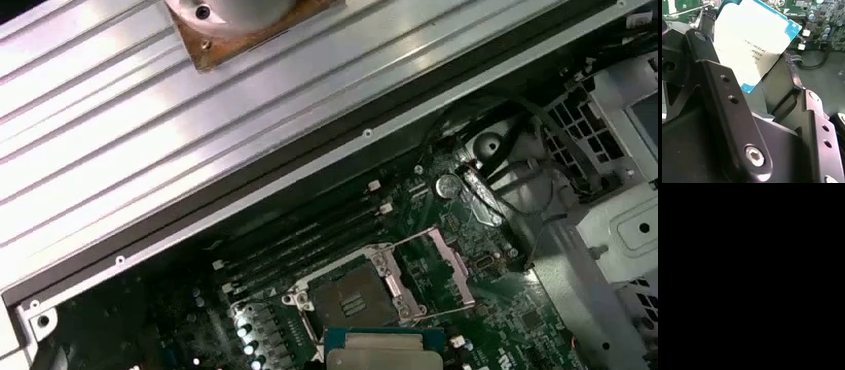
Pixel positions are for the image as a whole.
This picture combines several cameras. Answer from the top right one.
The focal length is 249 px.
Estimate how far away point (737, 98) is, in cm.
7.7
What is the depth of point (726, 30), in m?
0.13
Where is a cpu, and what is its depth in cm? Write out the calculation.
Pixel: (758, 30)
Edge pixels: (715, 22), (776, 60)
Apparent span = sqrt((776 - 715)**2 + (60 - 22)**2) = 72 px
True span ~ 4.0 cm
Depth = focal length * true span / apparent span = 249 * 4.0 / 72 = 13.8 cm
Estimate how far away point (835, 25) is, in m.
0.32
